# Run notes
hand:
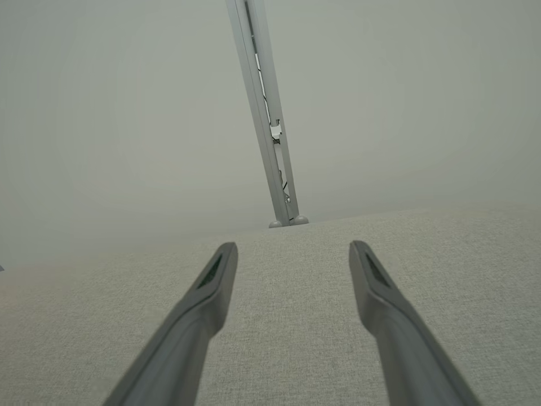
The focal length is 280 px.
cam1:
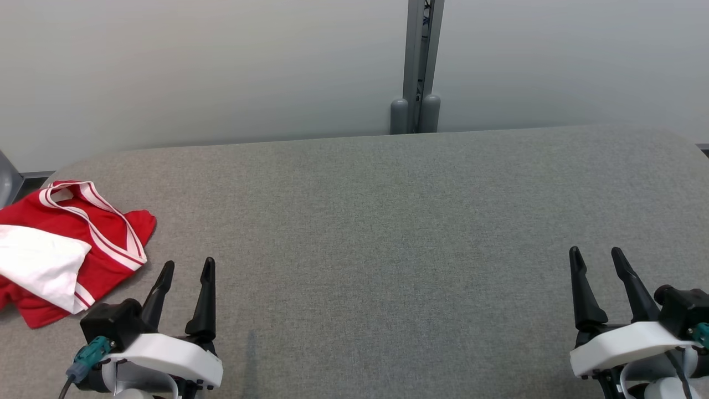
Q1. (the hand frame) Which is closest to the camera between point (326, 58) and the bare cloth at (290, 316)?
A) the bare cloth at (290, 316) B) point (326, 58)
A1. A) the bare cloth at (290, 316)

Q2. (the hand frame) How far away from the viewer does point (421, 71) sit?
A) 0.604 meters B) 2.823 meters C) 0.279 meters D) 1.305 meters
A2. A) 0.604 meters

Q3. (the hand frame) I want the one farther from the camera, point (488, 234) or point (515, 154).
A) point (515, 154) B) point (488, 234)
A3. A) point (515, 154)

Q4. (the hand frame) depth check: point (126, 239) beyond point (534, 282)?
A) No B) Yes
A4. B) Yes

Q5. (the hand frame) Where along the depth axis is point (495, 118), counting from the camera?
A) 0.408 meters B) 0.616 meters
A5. B) 0.616 meters

